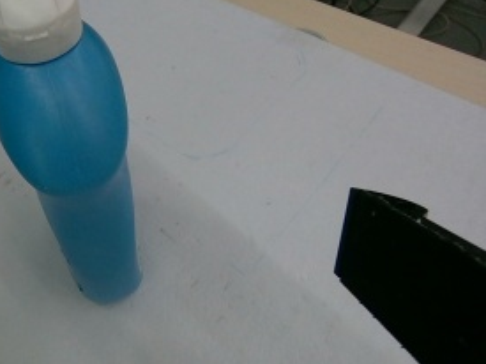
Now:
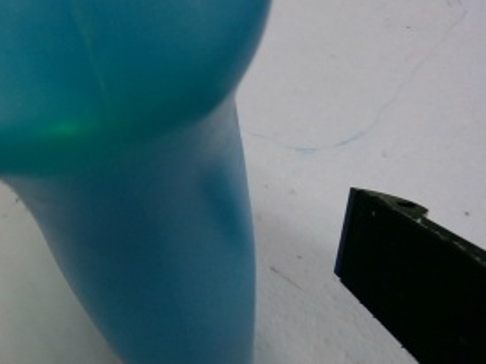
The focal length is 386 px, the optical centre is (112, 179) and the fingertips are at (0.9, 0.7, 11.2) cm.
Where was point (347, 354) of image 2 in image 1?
[191, 276]
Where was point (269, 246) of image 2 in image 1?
[161, 216]
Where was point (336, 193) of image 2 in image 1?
[205, 188]
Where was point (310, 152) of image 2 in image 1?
[194, 159]
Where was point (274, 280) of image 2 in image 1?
[160, 236]
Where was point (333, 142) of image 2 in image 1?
[209, 153]
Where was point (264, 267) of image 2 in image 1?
[156, 229]
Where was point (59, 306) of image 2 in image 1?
[34, 247]
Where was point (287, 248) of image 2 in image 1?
[171, 218]
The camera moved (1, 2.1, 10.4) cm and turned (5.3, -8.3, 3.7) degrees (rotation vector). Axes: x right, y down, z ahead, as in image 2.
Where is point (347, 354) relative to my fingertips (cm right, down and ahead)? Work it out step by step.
In image 1: (191, 276)
Lens distortion: small
Corrected for the turn = (191, 276) rotated by (-5.3, 8.3, -3.7) degrees = (263, 313)
Parallax in x = 263 − 347 = -84 px
Pixels from centre = 263 − 112 = 151 px
Depth = (focal length × move right − pixels from centre × move ahead) ÷ parallax = (386 × 1 − 151 × 10.4) ÷ (-84) = (386 − 1570.4) ÷ (-84) = -1184.4 ÷ (-84) = 14.1 cm
Right of the camera = (x − centre x) × depth ÷ focal length = (347 − 112) × 14.1 ÷ 386 = 8.6 cm
Down from the camera = (y − centre y) × depth ÷ focal length = (354 − 179) × 14.1 ÷ 386 = 6.4 cm
Offset = (right, down, depth) − fingertips = (8.6, 6.4, 14.1) − (0.9, 0.7, 11.2) = (7.7, 5.7, 2.9) cm
If I closed now, would that point be between the fingertips? no
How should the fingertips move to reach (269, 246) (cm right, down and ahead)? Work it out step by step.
In image 1: (161, 216)
Lens distortion: small
Corrected for the turn = (161, 216) rotated by (-5.3, 8.3, -3.7) degrees = (224, 249)
Parallax in x = 224 − 269 = -45 px
Pixels from centre = 224 − 112 = 112 px
Depth = (focal length × move right − pixels from centre × move ahead) ÷ parallax = (386 × 1 − 112 × 10.4) ÷ (-45) = (386 − 1164.8) ÷ (-45) = -778.8 ÷ (-45) = 17.3 cm
Right of the camera = (x − centre x) × depth ÷ focal length = (269 − 112) × 17.3 ÷ 386 = 7.0 cm
Down from the camera = (y − centre y) × depth ÷ focal length = (246 − 179) × 17.3 ÷ 386 = 3.0 cm
Offset = (right, down, depth) − fingertips = (7.0, 3.0, 17.3) − (0.9, 0.7, 11.2) = (6.1, 2.3, 6.1) cm
If I closed now, would that point be between the fingertips? no
